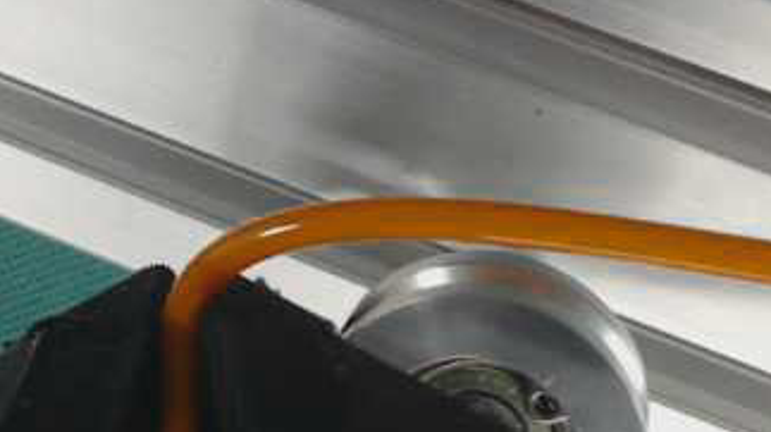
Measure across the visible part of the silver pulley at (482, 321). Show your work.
Real size ≈ 2.7 cm
Opposite edges: (391, 272), (647, 410)
Size in the image = sqrt((647 - 391)^2 + (410 - 272)^2) = 291 px
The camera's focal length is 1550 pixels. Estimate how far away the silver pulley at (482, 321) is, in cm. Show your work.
Depth = focal length * real size / size in the image = 1550 * 2.7 / 291 = 14.4 cm
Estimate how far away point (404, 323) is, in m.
0.142
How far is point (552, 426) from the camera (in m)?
0.141
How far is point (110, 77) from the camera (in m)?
0.175
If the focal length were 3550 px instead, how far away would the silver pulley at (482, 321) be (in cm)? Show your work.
Depth = focal length * real size / size in the image = 3550 * 2.7 / 291 = 32.9 cm
